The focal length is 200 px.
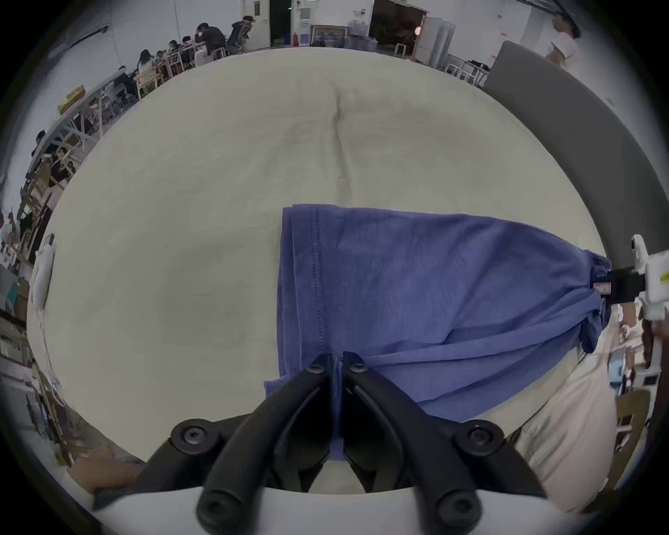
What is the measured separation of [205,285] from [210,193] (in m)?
0.09

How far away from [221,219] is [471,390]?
25.8 centimetres

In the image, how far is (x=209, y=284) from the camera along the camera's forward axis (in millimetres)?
128

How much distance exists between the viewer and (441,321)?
126 millimetres

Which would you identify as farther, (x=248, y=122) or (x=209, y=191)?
(x=248, y=122)

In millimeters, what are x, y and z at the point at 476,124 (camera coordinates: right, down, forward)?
(327, -331, 298)

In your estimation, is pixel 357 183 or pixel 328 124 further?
pixel 328 124

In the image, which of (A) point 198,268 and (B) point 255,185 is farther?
(B) point 255,185

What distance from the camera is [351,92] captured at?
0.26 meters

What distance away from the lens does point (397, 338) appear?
123 millimetres

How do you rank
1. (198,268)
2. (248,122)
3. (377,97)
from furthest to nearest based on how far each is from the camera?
(377,97), (248,122), (198,268)

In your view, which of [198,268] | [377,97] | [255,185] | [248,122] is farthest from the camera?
[377,97]

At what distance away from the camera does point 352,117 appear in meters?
0.22

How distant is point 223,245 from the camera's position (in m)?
0.14

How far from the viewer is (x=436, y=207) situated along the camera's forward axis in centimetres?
16.7

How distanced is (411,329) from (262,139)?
238 millimetres

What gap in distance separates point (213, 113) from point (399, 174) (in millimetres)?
306

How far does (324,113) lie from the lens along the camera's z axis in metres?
0.22

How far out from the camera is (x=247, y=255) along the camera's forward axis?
0.14 meters

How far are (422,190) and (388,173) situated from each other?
0.122ft

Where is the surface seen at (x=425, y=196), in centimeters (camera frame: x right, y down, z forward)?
(8.7, -6.9, 17.1)

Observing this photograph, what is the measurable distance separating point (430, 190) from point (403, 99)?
27.3 centimetres

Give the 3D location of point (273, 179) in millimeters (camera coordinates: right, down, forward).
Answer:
(-55, -79, 161)
